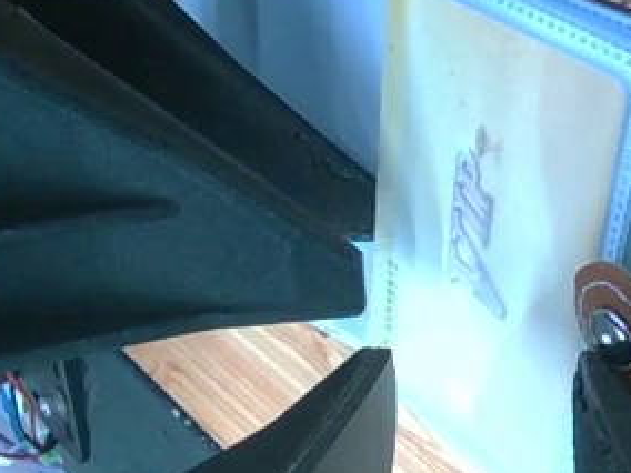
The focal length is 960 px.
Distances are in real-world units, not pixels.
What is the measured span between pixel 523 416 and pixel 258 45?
95 millimetres

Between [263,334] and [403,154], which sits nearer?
[403,154]

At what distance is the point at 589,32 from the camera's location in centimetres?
13.0

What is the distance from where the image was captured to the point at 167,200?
16.5 centimetres

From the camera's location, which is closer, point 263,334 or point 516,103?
point 516,103

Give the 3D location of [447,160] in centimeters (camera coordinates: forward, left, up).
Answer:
(16.3, -2.3, 1.3)

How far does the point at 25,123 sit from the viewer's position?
0.161 m

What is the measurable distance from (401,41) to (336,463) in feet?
0.279

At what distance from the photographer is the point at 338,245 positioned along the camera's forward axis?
0.551ft

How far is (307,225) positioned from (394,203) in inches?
0.86

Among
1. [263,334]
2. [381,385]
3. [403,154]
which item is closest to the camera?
[381,385]

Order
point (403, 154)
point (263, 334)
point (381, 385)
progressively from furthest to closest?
point (263, 334)
point (403, 154)
point (381, 385)

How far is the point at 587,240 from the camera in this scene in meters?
0.139

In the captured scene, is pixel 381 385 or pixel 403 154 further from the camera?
pixel 403 154

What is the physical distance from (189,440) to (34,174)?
210mm

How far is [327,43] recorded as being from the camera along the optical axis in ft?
0.612

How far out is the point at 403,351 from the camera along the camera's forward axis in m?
0.193

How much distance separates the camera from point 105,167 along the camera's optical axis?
16.3cm

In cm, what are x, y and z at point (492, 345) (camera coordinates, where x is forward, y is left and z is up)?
(16.7, -3.2, -1.9)

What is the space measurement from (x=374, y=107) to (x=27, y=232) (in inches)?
2.47

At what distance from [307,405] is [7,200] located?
74 millimetres

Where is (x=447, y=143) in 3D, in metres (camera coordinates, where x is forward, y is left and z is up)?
(0.161, -0.023, 0.016)

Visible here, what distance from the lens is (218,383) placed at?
12.61 inches
